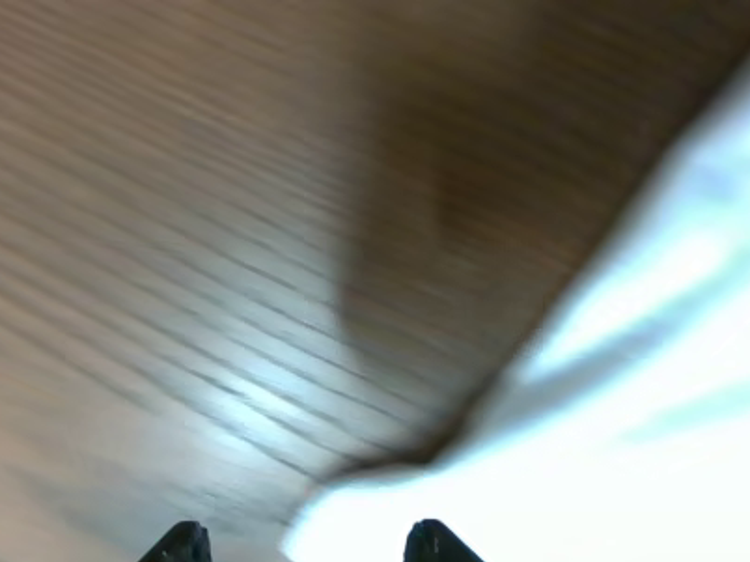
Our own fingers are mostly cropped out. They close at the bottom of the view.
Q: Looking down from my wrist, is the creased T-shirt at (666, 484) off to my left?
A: no
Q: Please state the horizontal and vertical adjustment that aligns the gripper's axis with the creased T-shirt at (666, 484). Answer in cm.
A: 9.1 to the right, 2.8 down
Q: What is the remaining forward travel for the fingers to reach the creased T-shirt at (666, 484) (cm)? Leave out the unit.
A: 4.9
